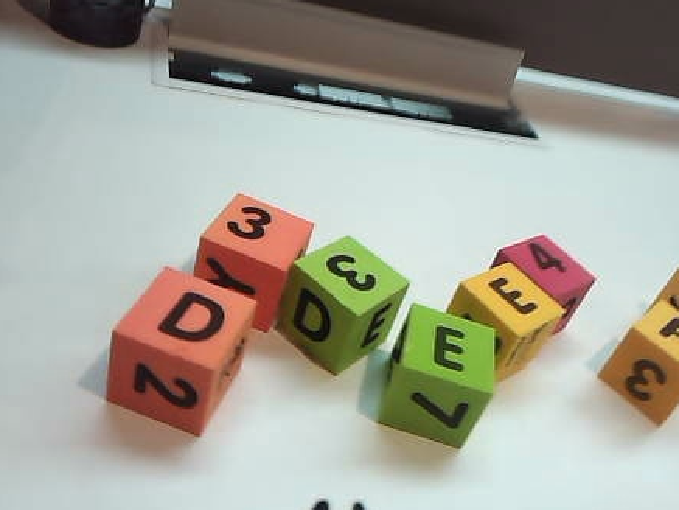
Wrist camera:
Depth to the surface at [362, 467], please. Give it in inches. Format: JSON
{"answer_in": 14}
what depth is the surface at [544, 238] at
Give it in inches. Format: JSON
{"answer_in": 19}
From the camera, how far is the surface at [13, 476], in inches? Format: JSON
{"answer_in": 13}
